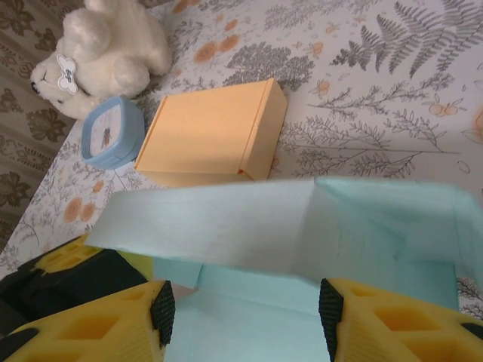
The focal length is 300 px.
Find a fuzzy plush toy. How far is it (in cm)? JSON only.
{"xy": [113, 43], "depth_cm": 39.2}
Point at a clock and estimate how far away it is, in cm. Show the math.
Location: (113, 131)
Opposite edges: (101, 167), (124, 98)
Size in pixels = sqrt((124 - 101)^2 + (167 - 98)^2) = 73 px
Real size: about 9.9 cm
Distance from the camera = focal length * real size / size in pixels = 300 * 9.9 / 73 = 40.7 cm
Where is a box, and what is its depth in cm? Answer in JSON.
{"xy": [210, 136], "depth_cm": 28.8}
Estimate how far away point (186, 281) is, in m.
0.240
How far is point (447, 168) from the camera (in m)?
0.213
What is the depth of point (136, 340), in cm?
6.3
